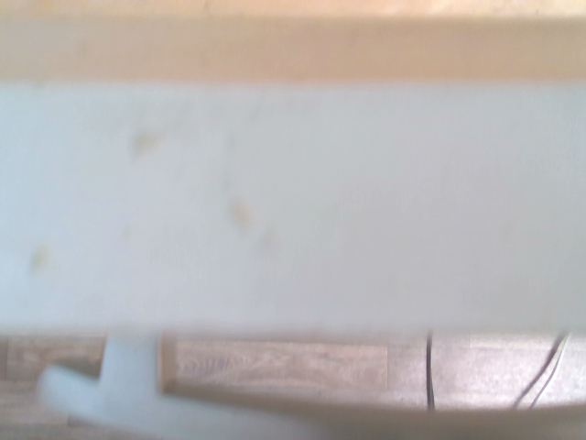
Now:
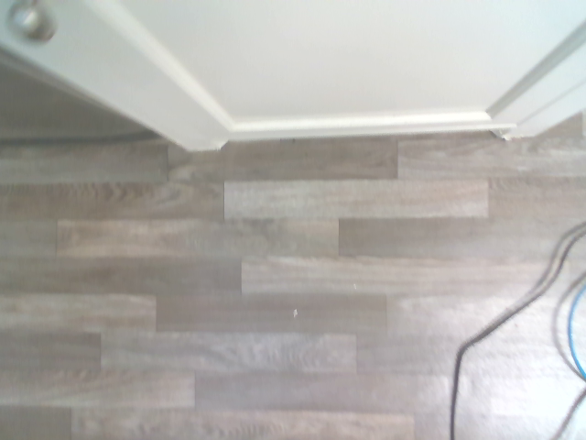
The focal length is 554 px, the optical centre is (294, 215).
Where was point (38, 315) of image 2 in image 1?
out of view
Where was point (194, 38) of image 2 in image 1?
out of view
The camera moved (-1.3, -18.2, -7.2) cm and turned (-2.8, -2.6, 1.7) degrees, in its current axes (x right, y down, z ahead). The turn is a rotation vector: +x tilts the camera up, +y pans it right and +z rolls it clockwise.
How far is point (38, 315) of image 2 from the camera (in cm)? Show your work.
In image 1: out of view, so can't triangulate
Estimated depth ≈ 97.8 cm
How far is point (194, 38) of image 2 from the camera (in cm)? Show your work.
In image 1: out of view, so can't triangulate
Estimated depth ≈ 50.1 cm
